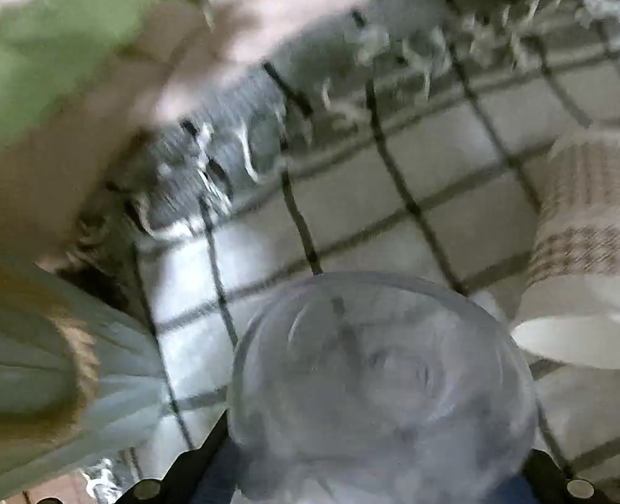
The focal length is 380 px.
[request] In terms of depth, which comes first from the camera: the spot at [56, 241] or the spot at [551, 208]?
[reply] spot at [551, 208]
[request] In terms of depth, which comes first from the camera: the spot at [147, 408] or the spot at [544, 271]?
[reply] spot at [544, 271]
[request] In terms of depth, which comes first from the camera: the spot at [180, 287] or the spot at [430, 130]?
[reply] spot at [430, 130]
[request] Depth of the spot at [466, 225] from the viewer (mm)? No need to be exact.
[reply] 181
